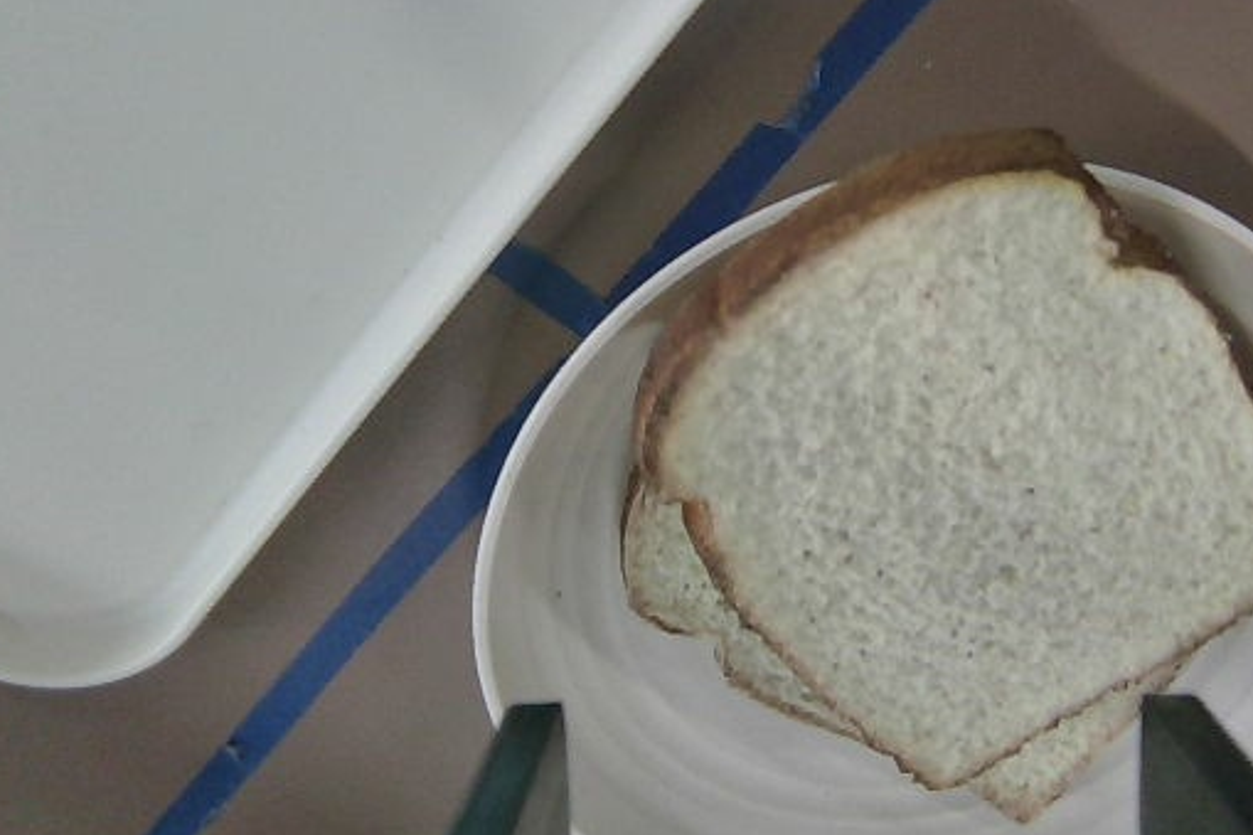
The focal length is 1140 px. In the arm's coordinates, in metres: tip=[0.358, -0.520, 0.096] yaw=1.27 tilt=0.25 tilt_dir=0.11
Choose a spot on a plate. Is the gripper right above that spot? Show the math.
Plate: at (722, 806)
Spot straight below the gripper: (799, 553)
Offset right in the picture ≈ -0.014 m
Offset up in the picture ≈ -0.092 m
Picture right, in the arm's axes = (cos(yaw), sin(yaw)) = (cos(1.27), sin(1.27)) = (0.296, 0.955)
Picture up, in the arm's axes = (-sin(yaw), cos(yaw)) = (-0.955, 0.296)
Move = offset right × picture right + offset up × picture up = -0.014 × (0.296, 0.955) + (-0.092) × (-0.955, 0.296) = (0.084, -0.041) m
Target = tip + move = (0.358, -0.520) + (0.084, -0.041) = (0.442, -0.561) m
Distance to move = √(0.084² + (-0.041)²) = 0.093 m
Lined up (within 0.02 m)? 0.093 ≥ 0.02, so no
